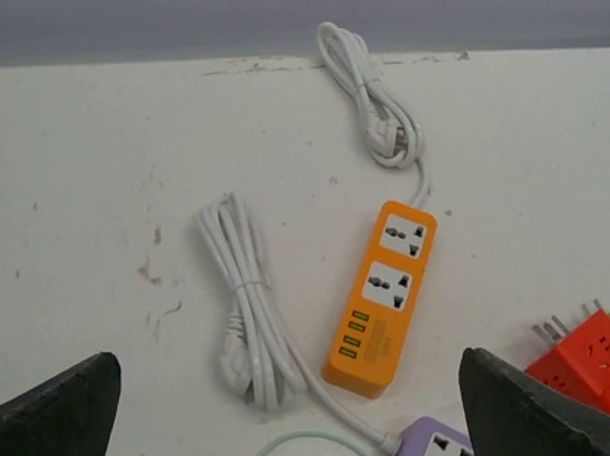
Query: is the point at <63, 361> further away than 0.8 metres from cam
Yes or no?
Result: No
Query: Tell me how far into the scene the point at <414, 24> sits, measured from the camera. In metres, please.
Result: Approx. 0.653 metres
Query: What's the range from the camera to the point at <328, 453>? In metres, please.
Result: Approx. 0.397 metres
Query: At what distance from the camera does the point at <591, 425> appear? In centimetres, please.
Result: Approx. 8.9 centimetres
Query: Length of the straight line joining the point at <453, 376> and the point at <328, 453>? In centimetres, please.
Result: Approx. 11.6 centimetres
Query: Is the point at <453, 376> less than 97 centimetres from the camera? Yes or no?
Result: Yes
